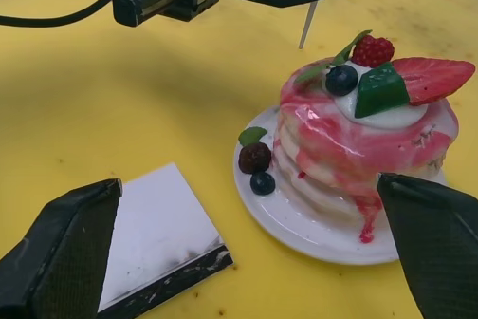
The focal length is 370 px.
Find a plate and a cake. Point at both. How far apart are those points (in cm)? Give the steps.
Plate: pixel (325, 240), depth: about 19.1 cm
Cake: pixel (363, 115), depth: about 16.2 cm
Gap across the image: about 6.2 cm
Depth gap = 19.1 - 16.2 = 2.9 cm
Distance = sqrt(gap across the image^2 + depth gap^2) = sqrt(6.2^2 + 2.9^2) = 6.8 cm
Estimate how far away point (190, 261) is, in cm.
19.3
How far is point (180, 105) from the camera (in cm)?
27.5
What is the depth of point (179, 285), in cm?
18.7
